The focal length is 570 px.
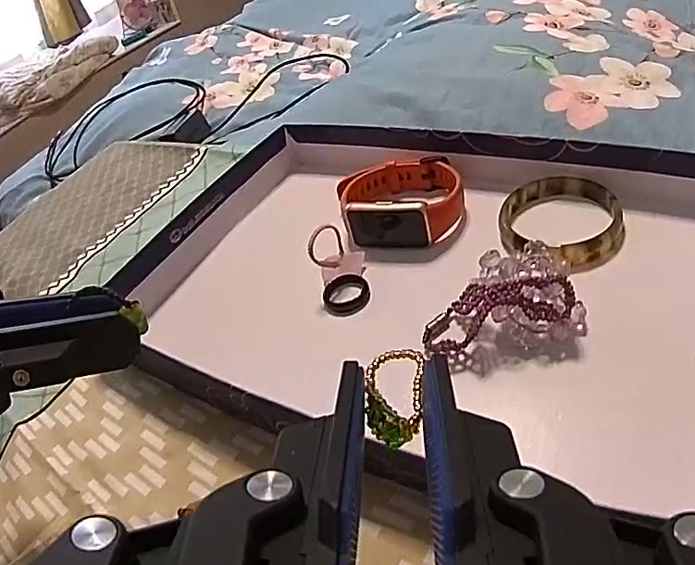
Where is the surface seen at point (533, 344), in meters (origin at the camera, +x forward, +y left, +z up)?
(0.219, -0.074, -0.025)

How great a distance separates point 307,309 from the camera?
0.900 feet

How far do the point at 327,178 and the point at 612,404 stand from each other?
9.14 inches

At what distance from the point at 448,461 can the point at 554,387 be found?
0.430 ft

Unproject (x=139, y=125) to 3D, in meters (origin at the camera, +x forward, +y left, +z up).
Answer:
(0.831, 0.332, 0.241)

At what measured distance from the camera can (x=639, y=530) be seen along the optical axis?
7.1 centimetres

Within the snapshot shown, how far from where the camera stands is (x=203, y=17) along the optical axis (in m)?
2.392

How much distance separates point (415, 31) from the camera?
685 mm

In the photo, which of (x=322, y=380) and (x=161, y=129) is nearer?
(x=322, y=380)

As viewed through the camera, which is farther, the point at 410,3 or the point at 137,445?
the point at 410,3

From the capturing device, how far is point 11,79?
189.9cm

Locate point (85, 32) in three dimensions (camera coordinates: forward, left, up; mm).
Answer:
(2232, 1226, 1112)

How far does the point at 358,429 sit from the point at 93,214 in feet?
1.285

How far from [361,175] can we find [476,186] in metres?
0.065

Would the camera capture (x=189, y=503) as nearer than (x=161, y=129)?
Yes

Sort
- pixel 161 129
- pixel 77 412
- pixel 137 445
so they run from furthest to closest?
pixel 161 129
pixel 77 412
pixel 137 445

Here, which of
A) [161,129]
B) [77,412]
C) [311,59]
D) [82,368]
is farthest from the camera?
[311,59]

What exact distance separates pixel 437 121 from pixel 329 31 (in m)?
0.593

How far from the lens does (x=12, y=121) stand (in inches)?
72.62

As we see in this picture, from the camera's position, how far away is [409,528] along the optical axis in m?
0.180

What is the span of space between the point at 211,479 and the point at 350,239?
5.79 inches

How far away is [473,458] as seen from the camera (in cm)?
9.0

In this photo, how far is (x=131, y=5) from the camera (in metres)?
2.306
